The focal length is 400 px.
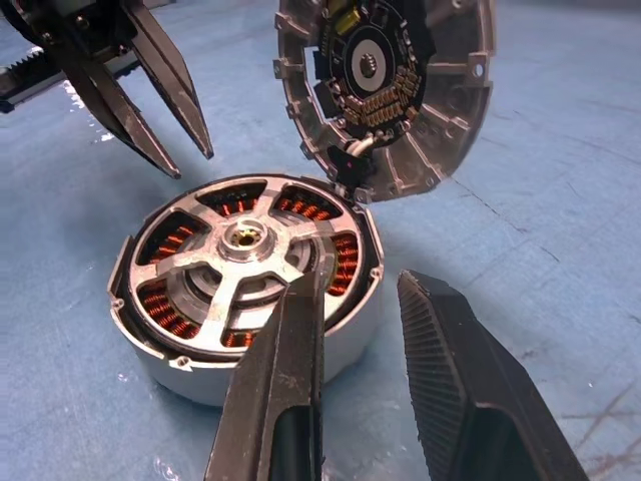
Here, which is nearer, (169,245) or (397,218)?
(169,245)

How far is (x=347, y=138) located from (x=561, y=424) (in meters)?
0.119

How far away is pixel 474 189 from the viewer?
0.206 m

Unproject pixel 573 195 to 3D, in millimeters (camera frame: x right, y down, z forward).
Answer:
(129, -24, 196)

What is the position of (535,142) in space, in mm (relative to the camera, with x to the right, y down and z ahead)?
(131, -60, 234)

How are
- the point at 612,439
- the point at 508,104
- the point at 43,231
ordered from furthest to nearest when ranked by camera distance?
the point at 508,104
the point at 43,231
the point at 612,439

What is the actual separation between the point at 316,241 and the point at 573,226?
0.406 feet

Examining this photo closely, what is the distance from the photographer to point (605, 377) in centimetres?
12.8

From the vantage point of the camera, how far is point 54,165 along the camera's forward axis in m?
0.262

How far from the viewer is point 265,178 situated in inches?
6.56

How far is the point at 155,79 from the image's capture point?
156 millimetres

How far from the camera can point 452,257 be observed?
0.173 m

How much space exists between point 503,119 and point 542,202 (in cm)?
8.9

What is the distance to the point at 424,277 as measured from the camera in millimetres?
94

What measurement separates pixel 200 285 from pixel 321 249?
0.043m

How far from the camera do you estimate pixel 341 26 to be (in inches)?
5.46

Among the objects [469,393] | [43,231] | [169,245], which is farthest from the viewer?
[43,231]

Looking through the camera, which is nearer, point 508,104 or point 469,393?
point 469,393

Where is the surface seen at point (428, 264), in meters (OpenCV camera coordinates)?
(0.049, 0.009, 0.171)

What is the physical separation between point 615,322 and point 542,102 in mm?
185

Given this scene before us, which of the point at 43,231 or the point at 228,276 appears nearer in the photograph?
the point at 228,276

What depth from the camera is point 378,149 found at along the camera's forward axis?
14.4 centimetres

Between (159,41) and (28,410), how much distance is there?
0.480ft
